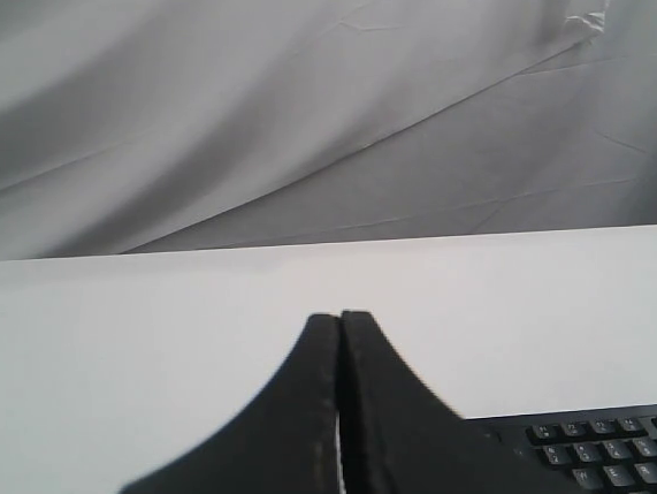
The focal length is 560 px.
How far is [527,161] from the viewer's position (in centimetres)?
72.2

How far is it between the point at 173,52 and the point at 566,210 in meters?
0.541

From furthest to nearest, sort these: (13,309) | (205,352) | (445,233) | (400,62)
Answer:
1. (445,233)
2. (400,62)
3. (13,309)
4. (205,352)

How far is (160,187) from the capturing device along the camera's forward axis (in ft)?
2.448

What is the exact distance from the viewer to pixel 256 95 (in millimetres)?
679

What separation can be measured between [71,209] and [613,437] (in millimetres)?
710

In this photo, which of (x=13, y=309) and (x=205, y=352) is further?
(x=13, y=309)

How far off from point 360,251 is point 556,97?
0.388m

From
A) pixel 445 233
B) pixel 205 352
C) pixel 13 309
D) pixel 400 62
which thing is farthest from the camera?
pixel 445 233

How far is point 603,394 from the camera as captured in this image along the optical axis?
28.8cm

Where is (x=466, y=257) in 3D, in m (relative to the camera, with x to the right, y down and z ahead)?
(0.103, 0.008, 0.423)

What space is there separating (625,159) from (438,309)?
1.607ft

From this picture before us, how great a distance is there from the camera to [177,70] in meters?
0.672

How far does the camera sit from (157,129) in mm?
710

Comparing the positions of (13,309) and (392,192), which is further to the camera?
(392,192)

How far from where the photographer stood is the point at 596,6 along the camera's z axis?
0.626 meters

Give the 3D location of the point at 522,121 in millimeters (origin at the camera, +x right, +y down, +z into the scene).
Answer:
(241, -155, 696)

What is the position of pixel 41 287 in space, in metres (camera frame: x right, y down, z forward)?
(-0.224, 0.031, 0.452)

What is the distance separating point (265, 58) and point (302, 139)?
4.22 inches

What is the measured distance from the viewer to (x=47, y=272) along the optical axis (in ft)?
1.538

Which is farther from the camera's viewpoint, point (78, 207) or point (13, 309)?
point (78, 207)

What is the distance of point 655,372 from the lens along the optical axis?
299 mm

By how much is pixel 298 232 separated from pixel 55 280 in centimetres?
35.9
